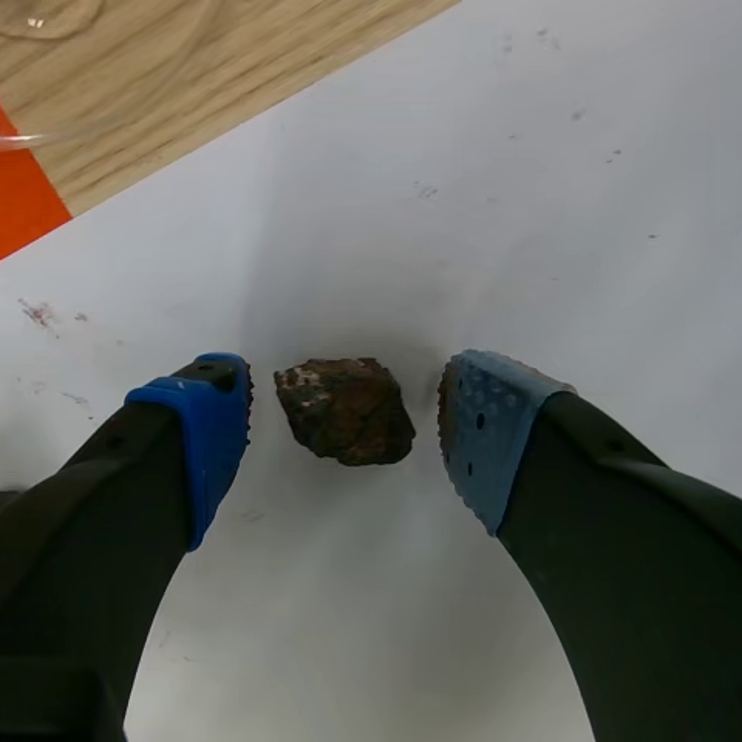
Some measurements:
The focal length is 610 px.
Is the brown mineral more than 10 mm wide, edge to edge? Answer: yes
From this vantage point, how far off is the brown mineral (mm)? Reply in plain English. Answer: Looks like 114 mm.
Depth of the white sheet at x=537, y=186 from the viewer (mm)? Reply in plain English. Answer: Close to 105 mm.
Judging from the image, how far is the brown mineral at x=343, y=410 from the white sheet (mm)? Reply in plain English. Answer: Looks like 52 mm.
